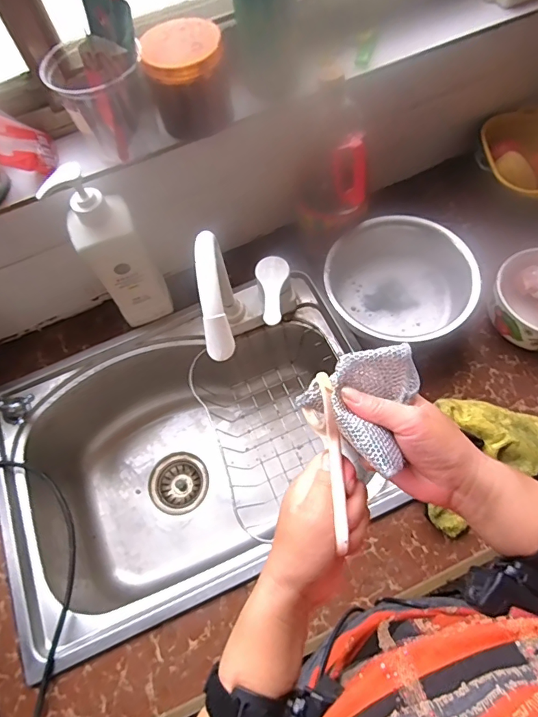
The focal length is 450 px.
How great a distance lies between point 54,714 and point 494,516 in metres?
0.56

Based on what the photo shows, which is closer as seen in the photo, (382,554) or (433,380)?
(382,554)

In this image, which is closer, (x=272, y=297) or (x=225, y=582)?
(x=225, y=582)

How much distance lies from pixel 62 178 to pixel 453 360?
585 mm

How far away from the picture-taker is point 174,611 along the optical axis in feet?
1.86

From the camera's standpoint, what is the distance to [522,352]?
2.229ft

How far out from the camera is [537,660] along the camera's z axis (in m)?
0.25

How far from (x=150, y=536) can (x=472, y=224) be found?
0.79 metres

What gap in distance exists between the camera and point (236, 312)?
694 mm

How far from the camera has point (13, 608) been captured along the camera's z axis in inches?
23.12

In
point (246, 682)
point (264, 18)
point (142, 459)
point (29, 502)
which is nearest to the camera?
point (246, 682)

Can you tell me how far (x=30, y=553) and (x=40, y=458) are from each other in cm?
18.0

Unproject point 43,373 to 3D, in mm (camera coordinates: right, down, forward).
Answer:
(-366, 25, 732)

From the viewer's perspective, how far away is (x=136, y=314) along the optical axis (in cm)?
72.4

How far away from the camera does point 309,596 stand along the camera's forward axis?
32.2 cm

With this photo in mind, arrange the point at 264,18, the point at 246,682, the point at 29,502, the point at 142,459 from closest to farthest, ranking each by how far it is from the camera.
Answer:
the point at 246,682, the point at 264,18, the point at 29,502, the point at 142,459

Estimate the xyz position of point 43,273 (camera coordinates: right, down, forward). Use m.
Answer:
(-0.363, -0.137, 0.725)

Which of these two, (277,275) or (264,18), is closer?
(264,18)

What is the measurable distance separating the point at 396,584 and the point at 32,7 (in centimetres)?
79.7

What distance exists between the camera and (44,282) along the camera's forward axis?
0.73m

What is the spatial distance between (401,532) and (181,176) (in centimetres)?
59.2

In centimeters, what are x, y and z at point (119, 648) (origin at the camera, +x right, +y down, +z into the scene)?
(-18.5, 35.9, 55.7)

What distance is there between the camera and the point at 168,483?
0.84 meters
